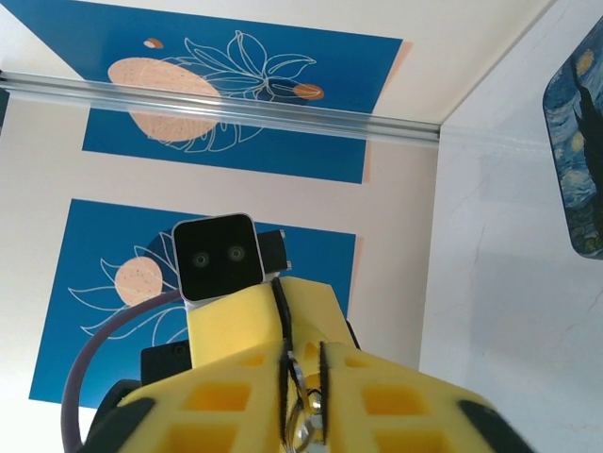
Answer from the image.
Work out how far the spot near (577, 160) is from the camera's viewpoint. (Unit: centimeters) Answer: 21.2
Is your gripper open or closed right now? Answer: It is nearly closed, with only a narrow gap between the fingers.
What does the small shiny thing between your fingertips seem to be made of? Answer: Silvery metal
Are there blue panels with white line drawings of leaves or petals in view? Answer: Yes, there are.
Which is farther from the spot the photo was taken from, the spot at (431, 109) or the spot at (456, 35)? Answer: spot at (431, 109)
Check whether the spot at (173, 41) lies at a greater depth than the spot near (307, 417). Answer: Yes.
